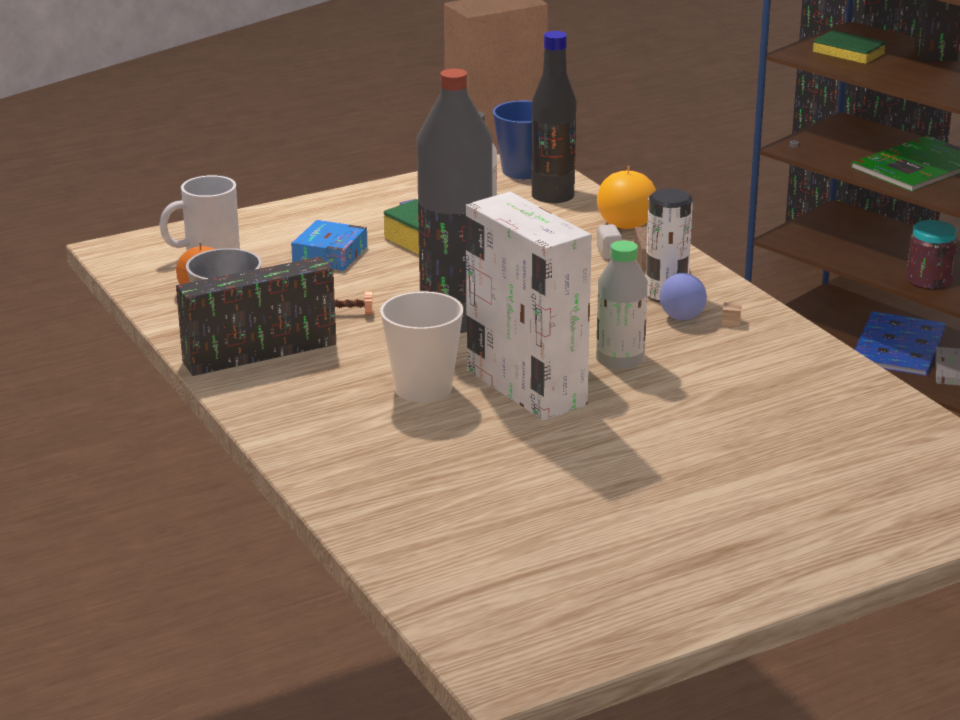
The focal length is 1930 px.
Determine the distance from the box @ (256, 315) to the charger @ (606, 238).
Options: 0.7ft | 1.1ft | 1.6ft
1.6ft
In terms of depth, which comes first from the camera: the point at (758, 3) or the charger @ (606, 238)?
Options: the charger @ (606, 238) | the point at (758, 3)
the charger @ (606, 238)
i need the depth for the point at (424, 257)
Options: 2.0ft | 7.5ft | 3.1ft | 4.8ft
7.5ft
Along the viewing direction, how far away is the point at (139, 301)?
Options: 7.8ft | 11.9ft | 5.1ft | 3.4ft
7.8ft
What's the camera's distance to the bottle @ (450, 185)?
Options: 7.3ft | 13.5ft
7.3ft
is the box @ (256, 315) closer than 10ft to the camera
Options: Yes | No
Yes
